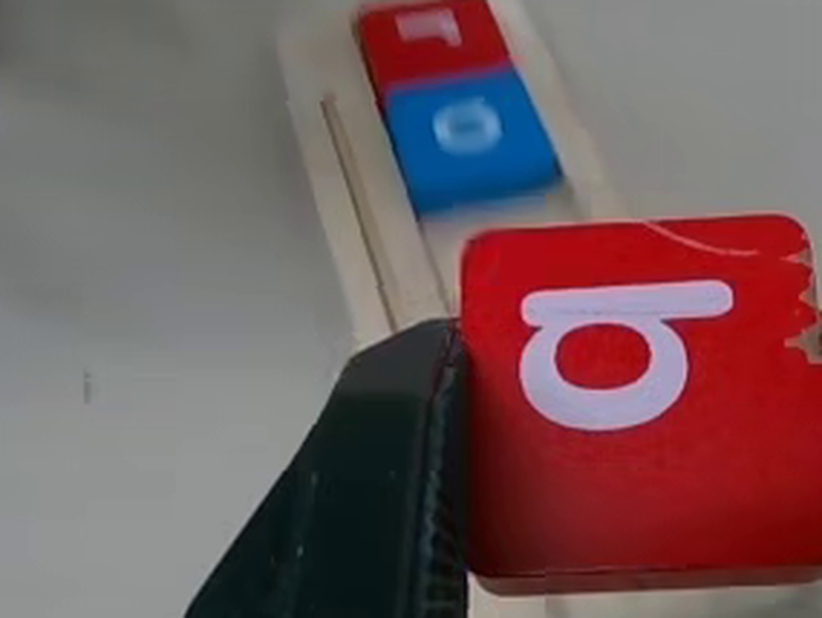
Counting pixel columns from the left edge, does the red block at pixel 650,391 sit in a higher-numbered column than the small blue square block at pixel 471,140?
yes
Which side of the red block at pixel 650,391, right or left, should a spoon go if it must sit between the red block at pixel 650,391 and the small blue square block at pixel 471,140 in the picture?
left
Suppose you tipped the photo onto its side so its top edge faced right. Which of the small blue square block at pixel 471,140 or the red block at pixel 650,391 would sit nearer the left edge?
the red block
